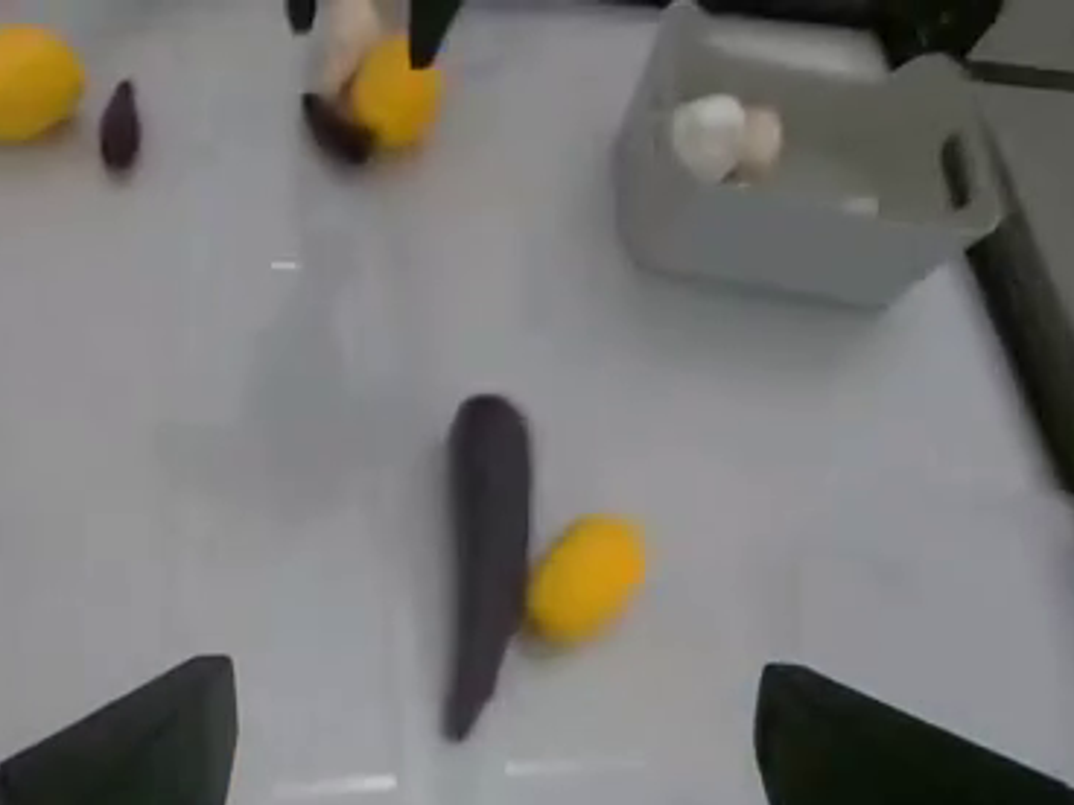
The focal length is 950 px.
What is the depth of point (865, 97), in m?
0.586
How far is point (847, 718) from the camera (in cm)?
8.9
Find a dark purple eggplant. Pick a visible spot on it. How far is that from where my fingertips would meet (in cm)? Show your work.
Where the fingertips would meet: pixel (506, 694), depth ≈ 10.9 cm
Dark purple eggplant: pixel (491, 462), depth ≈ 43.6 cm
Ahead = object depth − fingertip depth = 43.6 − 10.9 = 32.7 cm
Right of the fingertips ≈ 2.5 cm
Down from the fingertips ≈ -5.1 cm
Total distance = √(ahead² + right² + down²) = √(32.7² + 2.5² + (-5.1)²) = 33.2 cm
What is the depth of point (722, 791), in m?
0.437
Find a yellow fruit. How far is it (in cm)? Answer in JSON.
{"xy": [18, 77], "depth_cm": 46.3}
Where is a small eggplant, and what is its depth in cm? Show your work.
Location: (342, 135)
Edges: (303, 110), (369, 158)
Size in the image = √((369 − 303)² + (158 − 110)²) = 82 px
Real size ≈ 4.8 cm
Depth = focal length × real size ÷ size in the image = 950 × 4.8 ÷ 82 = 55.6 cm
